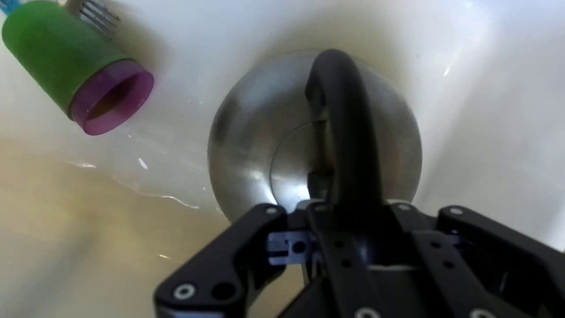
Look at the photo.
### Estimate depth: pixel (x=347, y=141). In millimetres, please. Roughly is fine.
About 125 millimeters

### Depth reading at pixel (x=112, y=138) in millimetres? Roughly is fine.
About 343 millimeters

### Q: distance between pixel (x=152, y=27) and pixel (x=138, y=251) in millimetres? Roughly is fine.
About 238 millimeters

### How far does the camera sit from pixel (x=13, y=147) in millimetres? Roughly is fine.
About 338 millimeters

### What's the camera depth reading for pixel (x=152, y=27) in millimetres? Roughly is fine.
About 319 millimeters

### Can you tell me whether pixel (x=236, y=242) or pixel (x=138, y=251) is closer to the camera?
Pixel (x=236, y=242)

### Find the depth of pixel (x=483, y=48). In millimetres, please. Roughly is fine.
About 326 millimeters

